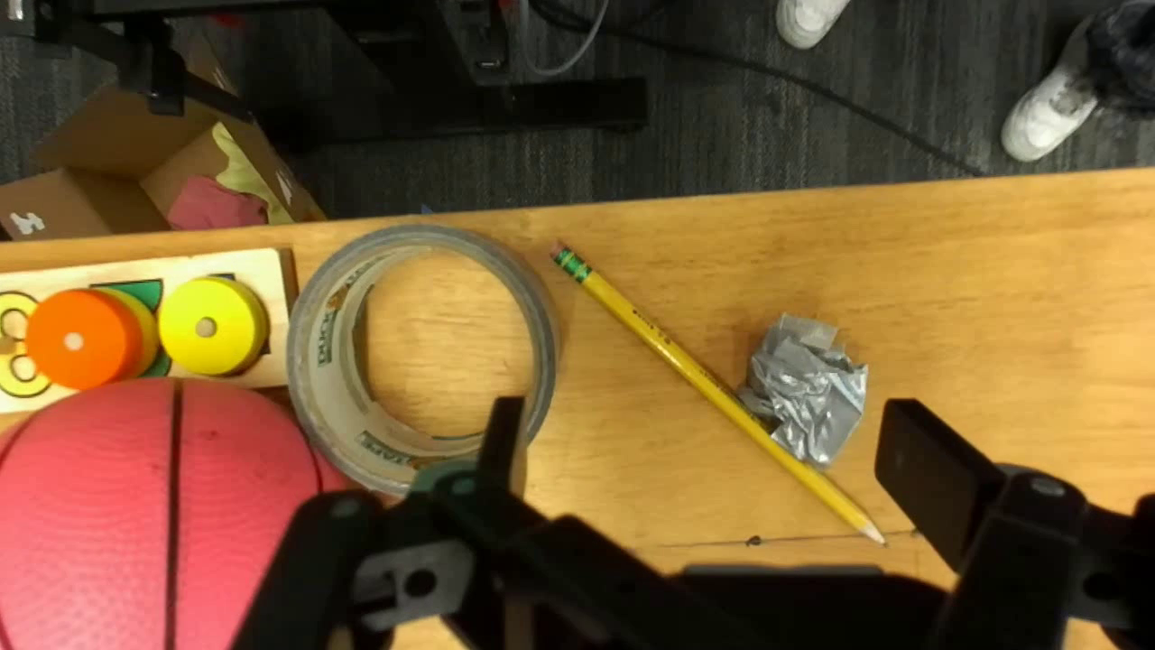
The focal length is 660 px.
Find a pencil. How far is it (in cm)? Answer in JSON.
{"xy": [719, 395], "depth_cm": 26.2}
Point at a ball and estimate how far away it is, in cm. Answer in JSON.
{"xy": [162, 470], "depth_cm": 18.1}
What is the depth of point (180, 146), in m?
1.069
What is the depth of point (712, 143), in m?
1.114
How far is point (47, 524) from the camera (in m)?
0.168
